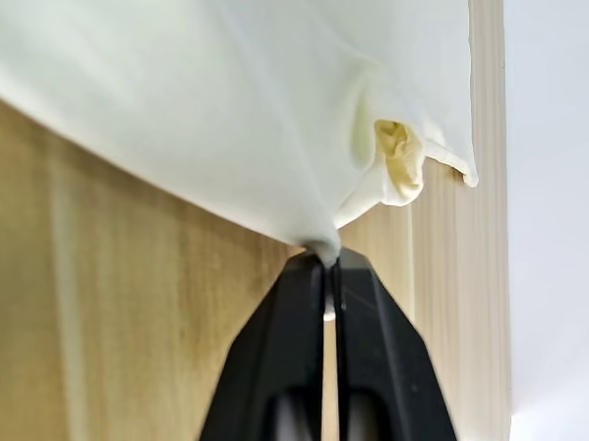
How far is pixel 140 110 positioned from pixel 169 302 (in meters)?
0.055

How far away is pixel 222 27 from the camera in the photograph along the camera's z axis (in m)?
0.099

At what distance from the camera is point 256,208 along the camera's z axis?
0.088 m

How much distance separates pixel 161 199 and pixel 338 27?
4.36 inches

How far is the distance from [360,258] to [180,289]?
0.050 m

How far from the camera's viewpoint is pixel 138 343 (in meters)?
0.079

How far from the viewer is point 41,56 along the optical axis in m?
0.078

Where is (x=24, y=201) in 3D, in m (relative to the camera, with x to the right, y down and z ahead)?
(-0.067, -0.005, 0.076)

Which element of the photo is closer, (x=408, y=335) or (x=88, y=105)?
(x=408, y=335)

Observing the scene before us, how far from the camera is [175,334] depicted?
0.082 meters

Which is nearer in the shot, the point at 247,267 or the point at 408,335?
the point at 408,335

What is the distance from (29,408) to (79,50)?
9.4 cm

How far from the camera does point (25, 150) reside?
0.249ft

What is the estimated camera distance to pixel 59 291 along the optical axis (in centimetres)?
7.5

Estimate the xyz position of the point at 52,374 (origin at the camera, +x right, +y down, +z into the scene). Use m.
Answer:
(-0.063, 0.040, 0.077)

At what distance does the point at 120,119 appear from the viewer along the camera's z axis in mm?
87

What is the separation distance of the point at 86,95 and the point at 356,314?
0.090 metres

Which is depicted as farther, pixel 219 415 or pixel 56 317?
pixel 56 317

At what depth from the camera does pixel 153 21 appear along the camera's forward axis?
8.9cm

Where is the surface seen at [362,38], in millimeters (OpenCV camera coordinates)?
(33, -88, 149)

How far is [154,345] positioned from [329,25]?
139 mm
